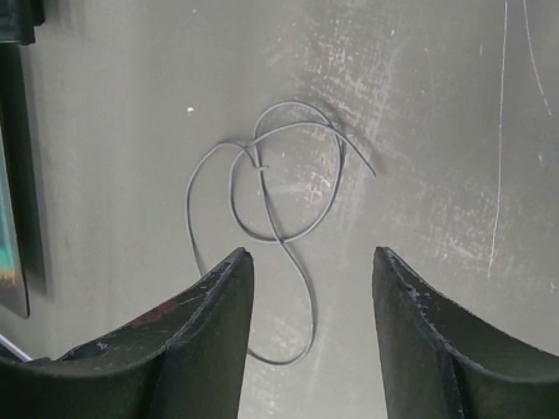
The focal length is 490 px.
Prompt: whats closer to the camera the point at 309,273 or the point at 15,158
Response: the point at 309,273

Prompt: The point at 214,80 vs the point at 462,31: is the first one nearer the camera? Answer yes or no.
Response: no

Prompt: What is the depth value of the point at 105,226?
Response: roughly 35.0 cm

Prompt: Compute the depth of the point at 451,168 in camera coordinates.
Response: roughly 20.0 cm

